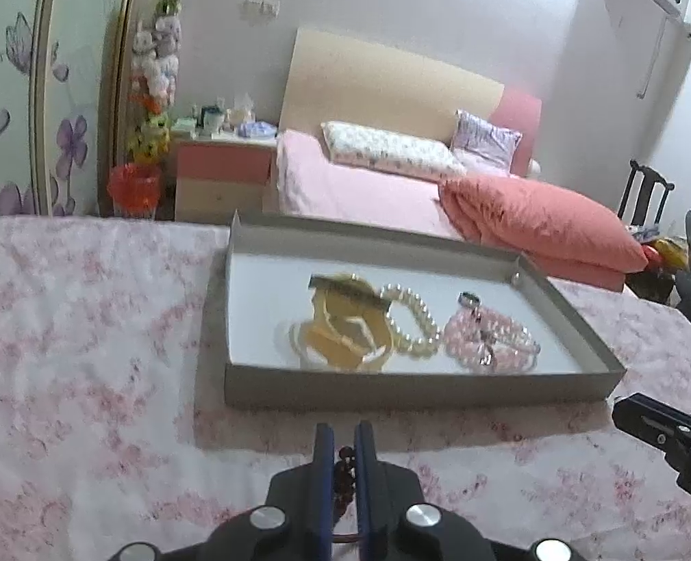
Prompt: Distance to the point at (196, 1) exceeds distance to the point at (593, 466) by how much? (in feet) Round it. Use a full sentence.
Response: Subtracting the depth of the point at (593, 466) from that of the point at (196, 1) gives 5 feet.

Prompt: Straight-line distance, the point at (107, 118) to the point at (134, 59)? (in feet) Round it. Use a full sentence.
Response: A straight line from the point at (107, 118) to the point at (134, 59) would be 1 foot long.

Prompt: Tell me the distance from the camera to the point at (102, 104). (in feet) Round it. Use a full sentence.
Response: The picture puts the point at (102, 104) at a depth of 5 feet.

